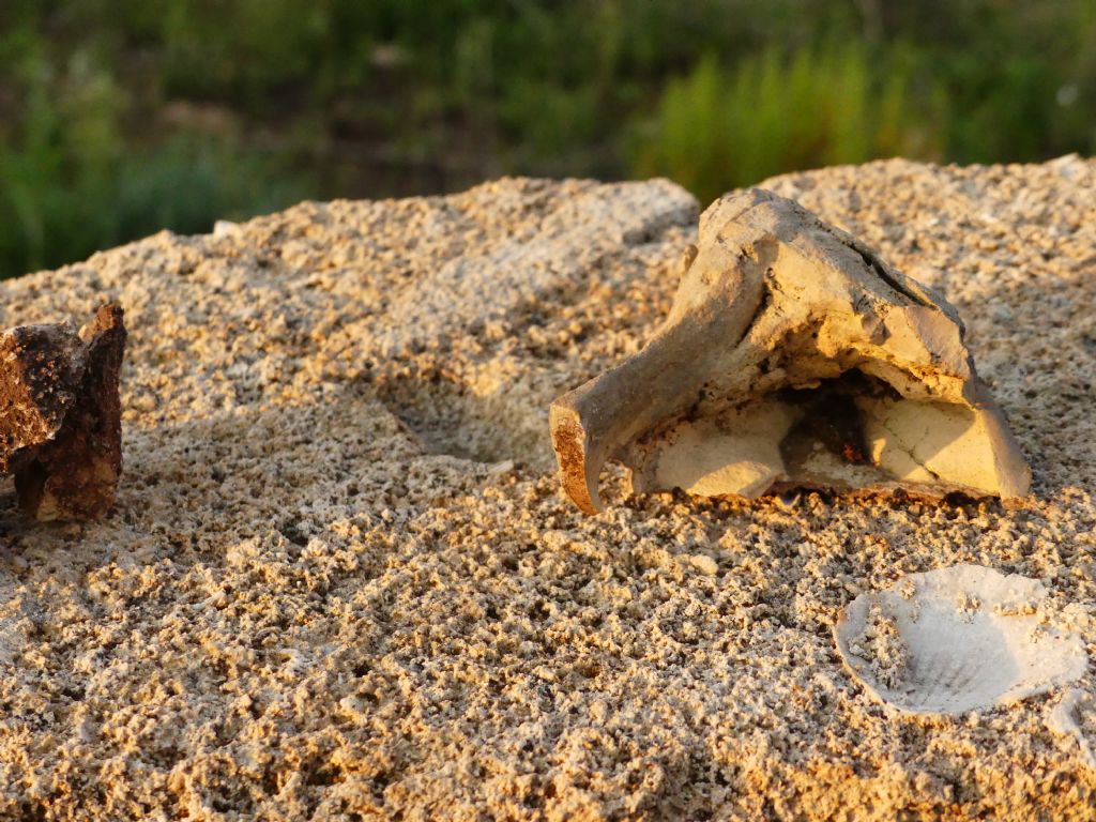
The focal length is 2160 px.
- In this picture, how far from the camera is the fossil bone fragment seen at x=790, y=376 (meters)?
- roughly 0.335m
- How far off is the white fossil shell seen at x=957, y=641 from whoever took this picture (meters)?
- roughly 0.310m
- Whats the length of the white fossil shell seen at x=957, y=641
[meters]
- roughly 0.035m
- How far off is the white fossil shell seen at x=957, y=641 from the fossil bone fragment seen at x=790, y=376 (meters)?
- roughly 0.050m
